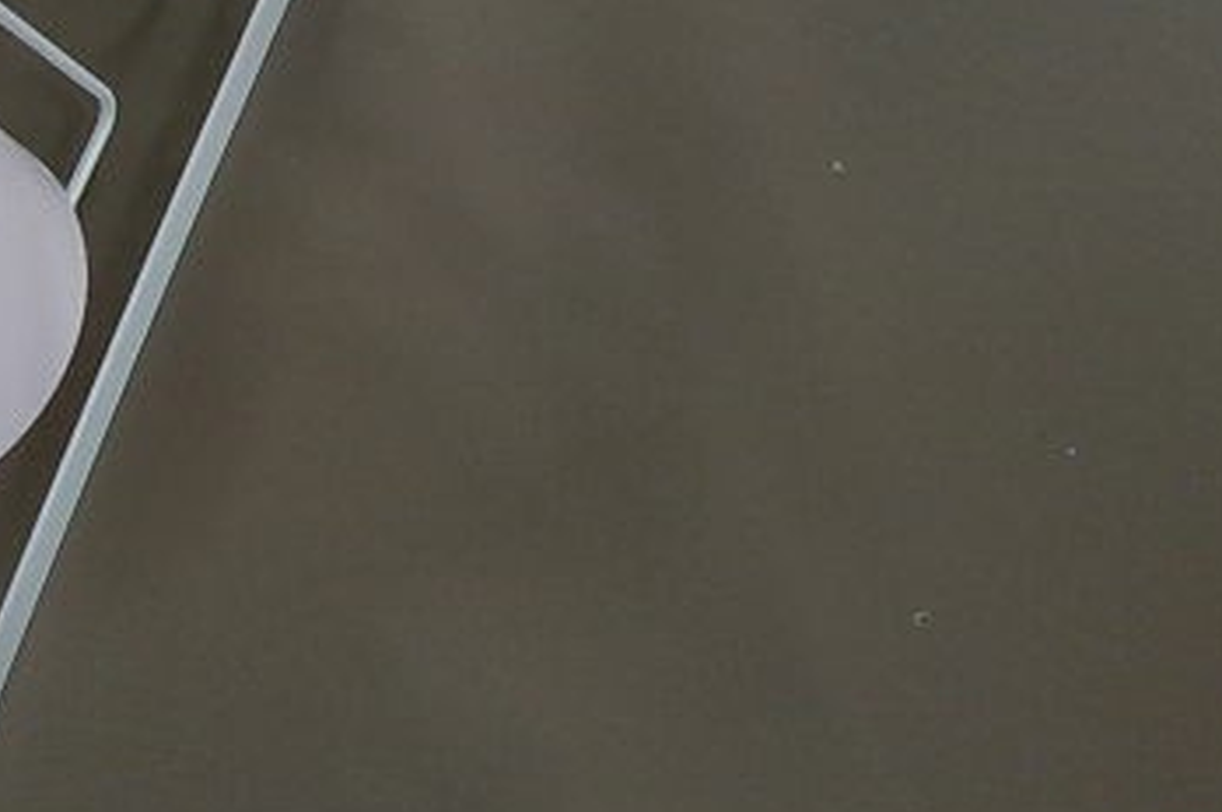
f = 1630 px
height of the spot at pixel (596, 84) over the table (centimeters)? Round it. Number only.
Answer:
0
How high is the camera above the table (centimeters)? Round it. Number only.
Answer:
35
